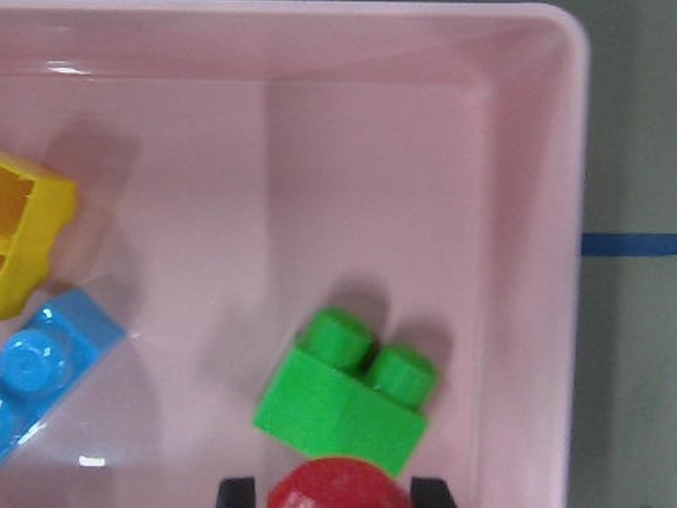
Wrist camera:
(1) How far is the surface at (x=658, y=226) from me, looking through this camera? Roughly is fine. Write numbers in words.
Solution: Thirty-three centimetres.
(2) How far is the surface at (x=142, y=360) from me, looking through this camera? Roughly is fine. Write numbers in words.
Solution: Thirty-three centimetres.
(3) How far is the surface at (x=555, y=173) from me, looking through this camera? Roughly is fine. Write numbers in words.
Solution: Twenty-five centimetres.
